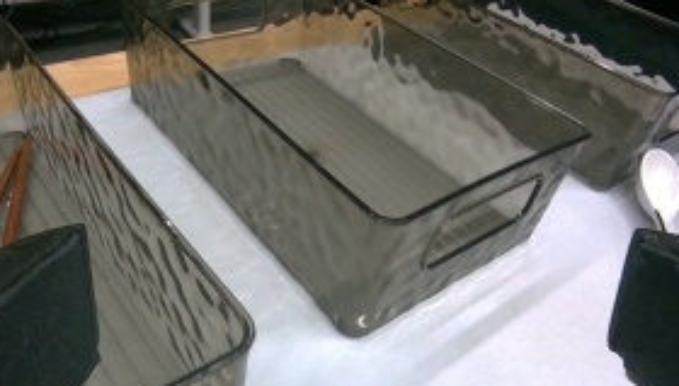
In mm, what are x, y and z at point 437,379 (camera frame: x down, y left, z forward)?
(86, -45, 240)

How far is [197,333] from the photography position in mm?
191

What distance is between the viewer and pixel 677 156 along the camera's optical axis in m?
0.446

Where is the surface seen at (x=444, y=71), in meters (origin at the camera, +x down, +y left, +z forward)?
(-0.077, -0.066, 0.347)

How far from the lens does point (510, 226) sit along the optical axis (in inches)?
11.44

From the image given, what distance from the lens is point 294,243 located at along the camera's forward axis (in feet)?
0.848

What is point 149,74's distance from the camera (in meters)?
0.337

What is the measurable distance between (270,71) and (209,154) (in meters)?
0.160

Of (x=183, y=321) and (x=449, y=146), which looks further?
(x=449, y=146)

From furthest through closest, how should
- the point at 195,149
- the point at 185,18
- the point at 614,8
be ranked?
the point at 614,8 → the point at 185,18 → the point at 195,149

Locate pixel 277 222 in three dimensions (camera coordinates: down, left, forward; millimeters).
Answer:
(15, 32, 265)

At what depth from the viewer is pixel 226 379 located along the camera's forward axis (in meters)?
0.149

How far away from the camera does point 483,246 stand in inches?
11.02

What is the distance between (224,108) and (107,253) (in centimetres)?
9.5

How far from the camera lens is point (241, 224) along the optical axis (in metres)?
0.296

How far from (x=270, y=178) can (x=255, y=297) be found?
5.9 centimetres

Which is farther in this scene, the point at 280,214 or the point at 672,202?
the point at 672,202

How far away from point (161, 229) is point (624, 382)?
22.8 centimetres

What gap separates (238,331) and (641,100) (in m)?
0.308

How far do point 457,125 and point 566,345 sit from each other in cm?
15.2

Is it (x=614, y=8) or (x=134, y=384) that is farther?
(x=614, y=8)

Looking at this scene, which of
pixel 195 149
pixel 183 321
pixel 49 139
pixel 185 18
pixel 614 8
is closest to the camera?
pixel 183 321

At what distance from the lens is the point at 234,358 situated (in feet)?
0.472
